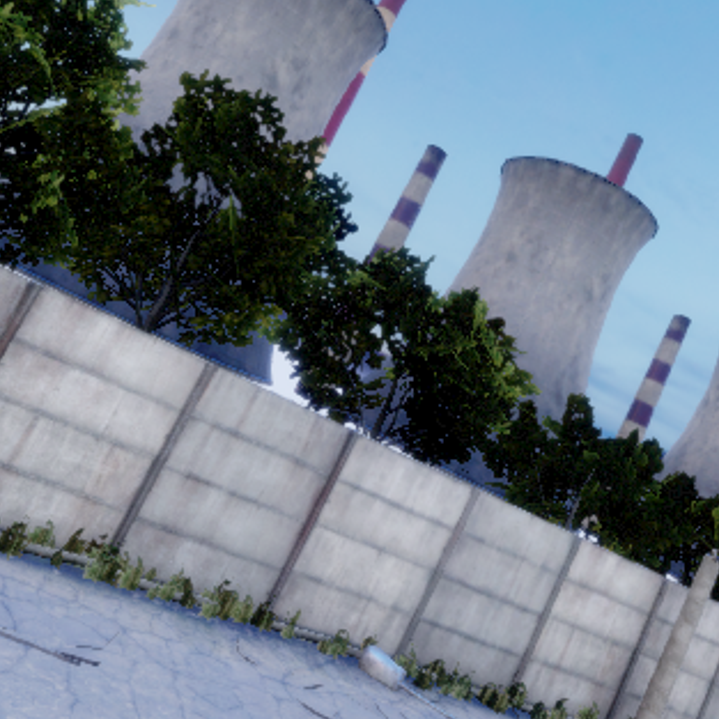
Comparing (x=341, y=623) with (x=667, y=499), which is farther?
(x=667, y=499)

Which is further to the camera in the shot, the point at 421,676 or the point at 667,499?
the point at 667,499

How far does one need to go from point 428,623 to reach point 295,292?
857cm

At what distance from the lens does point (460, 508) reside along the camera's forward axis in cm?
1530

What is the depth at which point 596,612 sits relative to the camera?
670 inches

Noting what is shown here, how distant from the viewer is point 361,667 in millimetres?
13977

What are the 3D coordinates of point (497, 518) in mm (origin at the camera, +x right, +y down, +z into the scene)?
(2975, 3266, 15693)

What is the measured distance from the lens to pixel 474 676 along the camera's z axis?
16059 mm

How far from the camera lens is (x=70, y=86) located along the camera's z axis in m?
14.5

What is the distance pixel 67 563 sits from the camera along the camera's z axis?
40.8 feet

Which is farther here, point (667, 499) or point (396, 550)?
point (667, 499)

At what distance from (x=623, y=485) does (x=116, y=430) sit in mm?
15483

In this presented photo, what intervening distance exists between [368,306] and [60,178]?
963cm

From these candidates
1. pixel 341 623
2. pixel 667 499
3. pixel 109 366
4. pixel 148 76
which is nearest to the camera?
pixel 109 366

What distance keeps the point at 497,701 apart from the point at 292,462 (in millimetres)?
6523

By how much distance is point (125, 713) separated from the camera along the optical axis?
9173 millimetres

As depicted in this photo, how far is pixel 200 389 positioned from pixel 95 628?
4.04 metres

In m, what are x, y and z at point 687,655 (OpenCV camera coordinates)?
(8.15, 7.20, 18.23)

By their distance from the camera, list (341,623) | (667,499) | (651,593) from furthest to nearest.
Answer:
(667,499), (651,593), (341,623)

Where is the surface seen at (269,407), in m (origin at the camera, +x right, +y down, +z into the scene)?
(-1.56, 0.80, 13.61)

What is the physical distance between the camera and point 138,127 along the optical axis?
74.6 meters

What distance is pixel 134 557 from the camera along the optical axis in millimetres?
13189

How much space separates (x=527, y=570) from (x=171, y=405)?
27.7 feet
